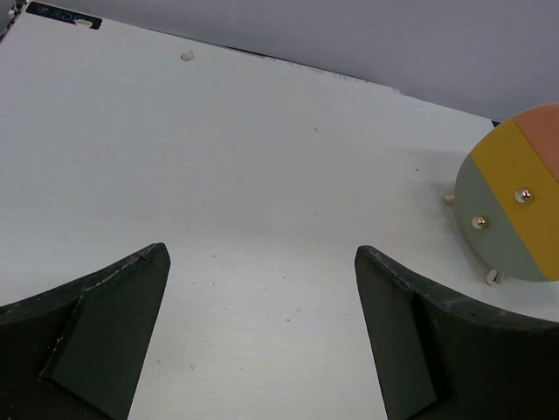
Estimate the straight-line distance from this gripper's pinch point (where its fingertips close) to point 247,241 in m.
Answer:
0.314

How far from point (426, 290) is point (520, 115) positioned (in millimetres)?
521

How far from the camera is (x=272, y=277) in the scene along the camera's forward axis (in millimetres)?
445

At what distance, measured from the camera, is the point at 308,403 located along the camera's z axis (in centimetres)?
37.9

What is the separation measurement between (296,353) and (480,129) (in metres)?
0.689

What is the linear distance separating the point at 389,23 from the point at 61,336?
754 mm

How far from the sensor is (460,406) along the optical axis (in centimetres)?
7.1

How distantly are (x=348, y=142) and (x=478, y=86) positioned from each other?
1.353 feet

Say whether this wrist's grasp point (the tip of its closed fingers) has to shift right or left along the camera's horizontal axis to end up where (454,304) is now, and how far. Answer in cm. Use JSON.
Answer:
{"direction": "right", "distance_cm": 4.9}

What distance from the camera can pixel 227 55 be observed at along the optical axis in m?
0.650

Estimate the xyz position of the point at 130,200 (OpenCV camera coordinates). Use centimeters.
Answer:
(-18.4, -1.6, 44.1)

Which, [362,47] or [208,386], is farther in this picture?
[362,47]

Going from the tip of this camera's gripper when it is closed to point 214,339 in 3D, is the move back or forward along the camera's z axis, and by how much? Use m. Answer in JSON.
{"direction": "forward", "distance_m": 0.236}

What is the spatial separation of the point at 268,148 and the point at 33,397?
50.9cm

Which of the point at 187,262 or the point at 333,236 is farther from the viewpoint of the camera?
the point at 333,236

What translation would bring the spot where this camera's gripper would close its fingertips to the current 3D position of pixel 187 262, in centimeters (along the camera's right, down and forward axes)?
(-10.0, 4.4, 27.2)

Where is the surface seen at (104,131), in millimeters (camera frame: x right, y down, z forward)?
(-239, -115, 483)

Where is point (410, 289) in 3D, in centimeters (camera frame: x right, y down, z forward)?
(3.8, 2.1, 9.3)

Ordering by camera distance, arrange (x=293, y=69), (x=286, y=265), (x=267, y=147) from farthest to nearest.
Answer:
(x=293, y=69), (x=267, y=147), (x=286, y=265)

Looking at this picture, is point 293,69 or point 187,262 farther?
point 293,69

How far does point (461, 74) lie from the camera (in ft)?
2.499

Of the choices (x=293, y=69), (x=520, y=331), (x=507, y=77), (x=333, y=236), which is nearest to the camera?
(x=520, y=331)

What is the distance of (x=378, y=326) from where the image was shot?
11.8 centimetres

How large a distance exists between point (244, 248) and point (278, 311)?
9.1 centimetres

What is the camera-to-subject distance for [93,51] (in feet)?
1.819

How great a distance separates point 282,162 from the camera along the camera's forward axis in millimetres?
552

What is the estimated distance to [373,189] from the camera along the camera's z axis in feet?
1.907
